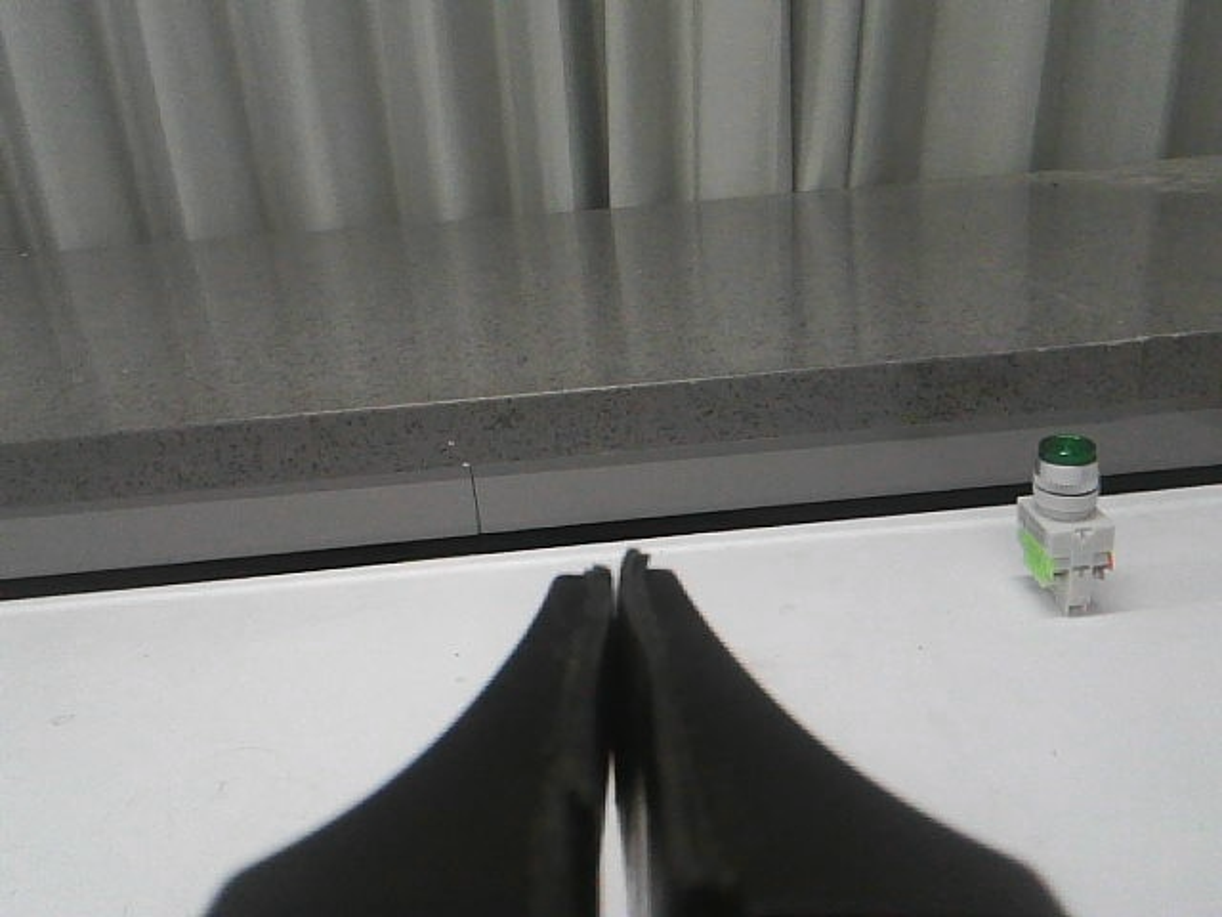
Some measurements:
what length is the green-capped switch
Give it in centimetres. No need to be exact. Around 8 cm, longest side.
Camera distance of the green-capped switch (centimetres)? No need to be exact. Estimated at 43 cm.
